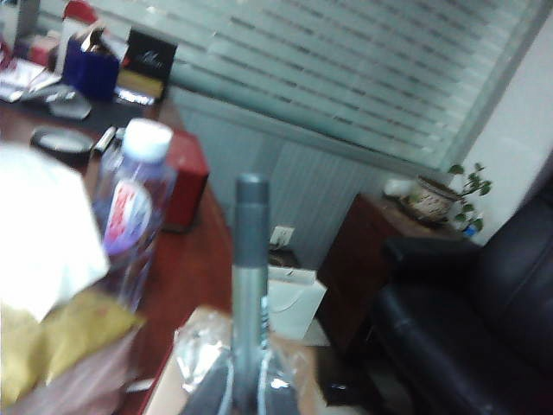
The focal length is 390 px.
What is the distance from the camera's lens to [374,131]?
5.130 ft

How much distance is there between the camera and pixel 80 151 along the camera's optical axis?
0.60 metres

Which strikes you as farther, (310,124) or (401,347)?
(310,124)

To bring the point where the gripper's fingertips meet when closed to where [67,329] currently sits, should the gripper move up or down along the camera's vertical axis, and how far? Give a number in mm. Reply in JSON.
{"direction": "down", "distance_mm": 29}

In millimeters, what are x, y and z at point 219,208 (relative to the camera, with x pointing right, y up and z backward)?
(-108, 0, -653)

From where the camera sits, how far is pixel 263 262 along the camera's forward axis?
9.6 centimetres

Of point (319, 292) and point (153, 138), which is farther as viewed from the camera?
point (319, 292)

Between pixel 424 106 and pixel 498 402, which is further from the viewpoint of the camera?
pixel 424 106

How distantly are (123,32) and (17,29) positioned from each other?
31.0 cm

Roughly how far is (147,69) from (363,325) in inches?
42.42

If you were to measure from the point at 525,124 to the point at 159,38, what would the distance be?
1295 mm

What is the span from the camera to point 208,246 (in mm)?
534

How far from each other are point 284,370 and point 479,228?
60.02 inches

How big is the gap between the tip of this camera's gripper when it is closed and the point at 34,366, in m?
0.15

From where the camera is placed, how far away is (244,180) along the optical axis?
3.79 inches

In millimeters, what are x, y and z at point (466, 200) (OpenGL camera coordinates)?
(711, 33, -1537)

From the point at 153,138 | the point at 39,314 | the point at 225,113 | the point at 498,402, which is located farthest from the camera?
the point at 225,113

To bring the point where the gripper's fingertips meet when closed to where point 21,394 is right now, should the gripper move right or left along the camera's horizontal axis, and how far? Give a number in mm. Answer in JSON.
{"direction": "left", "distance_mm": 112}

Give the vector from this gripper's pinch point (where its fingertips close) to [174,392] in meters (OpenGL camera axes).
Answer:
(-0.048, -0.059, -0.111)

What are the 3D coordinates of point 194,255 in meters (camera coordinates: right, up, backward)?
(-0.114, -0.060, -0.501)

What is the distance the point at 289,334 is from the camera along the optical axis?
1.50 meters

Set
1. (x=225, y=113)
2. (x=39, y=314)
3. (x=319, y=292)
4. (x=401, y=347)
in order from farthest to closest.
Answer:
(x=319, y=292)
(x=225, y=113)
(x=401, y=347)
(x=39, y=314)

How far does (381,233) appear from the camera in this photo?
138.7 centimetres

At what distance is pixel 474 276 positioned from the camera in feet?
4.12

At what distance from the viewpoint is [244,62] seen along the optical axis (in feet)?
4.26

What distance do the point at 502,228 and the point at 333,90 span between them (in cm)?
74.4

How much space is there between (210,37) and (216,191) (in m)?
0.51
